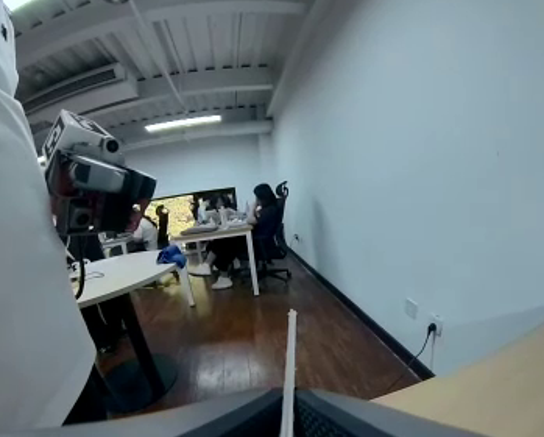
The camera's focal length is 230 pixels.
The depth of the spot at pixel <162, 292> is 280 cm.
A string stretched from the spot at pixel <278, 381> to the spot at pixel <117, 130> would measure 552 cm.
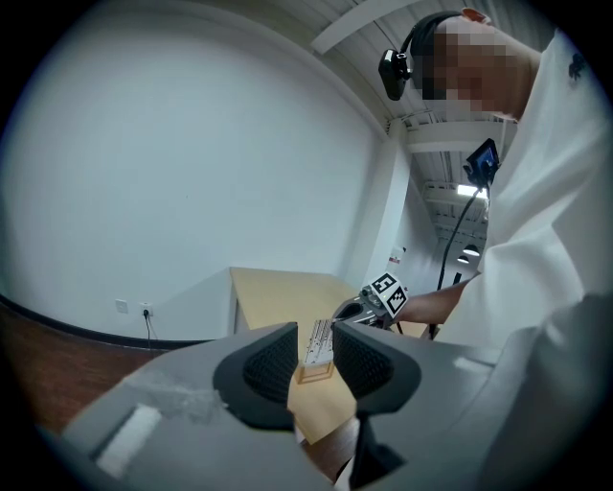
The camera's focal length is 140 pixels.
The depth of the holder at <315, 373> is 30 cm.
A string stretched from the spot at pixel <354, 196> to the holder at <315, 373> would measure 142 cm.
